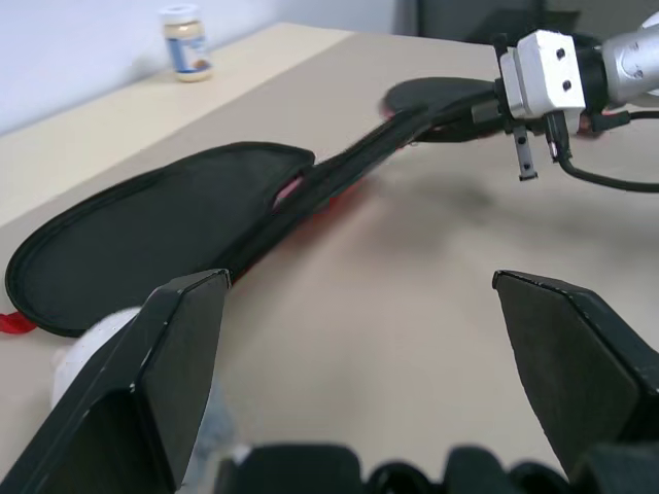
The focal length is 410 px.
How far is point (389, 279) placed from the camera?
30.6cm

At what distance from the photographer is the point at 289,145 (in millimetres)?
442

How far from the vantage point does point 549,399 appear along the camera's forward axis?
0.258 feet

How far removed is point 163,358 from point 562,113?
281 millimetres

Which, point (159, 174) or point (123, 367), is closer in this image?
point (123, 367)

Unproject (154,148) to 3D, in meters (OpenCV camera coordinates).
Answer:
(-0.205, -0.118, 0.479)

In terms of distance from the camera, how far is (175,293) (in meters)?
0.076

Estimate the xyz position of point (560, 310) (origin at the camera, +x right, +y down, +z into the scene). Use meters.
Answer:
(0.044, 0.012, 0.076)

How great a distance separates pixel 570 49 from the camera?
9.94 inches

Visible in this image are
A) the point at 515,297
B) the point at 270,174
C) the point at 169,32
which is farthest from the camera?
the point at 169,32

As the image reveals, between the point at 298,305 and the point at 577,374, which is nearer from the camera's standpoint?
the point at 577,374

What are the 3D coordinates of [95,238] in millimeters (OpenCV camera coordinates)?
(-198, -8, 344)

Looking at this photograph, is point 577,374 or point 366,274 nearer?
point 577,374

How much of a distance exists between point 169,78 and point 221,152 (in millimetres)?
309

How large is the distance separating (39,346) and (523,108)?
0.371 meters

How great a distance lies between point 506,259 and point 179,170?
323mm

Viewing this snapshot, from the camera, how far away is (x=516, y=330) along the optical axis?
0.094 meters

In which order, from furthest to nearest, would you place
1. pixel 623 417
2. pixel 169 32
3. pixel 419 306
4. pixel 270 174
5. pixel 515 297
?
pixel 169 32, pixel 270 174, pixel 419 306, pixel 515 297, pixel 623 417

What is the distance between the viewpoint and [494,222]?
0.343 metres

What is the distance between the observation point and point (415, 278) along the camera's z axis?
30.5 cm

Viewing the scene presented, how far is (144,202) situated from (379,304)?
24.2cm

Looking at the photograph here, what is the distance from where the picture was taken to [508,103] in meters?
0.270

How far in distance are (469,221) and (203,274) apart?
293 millimetres
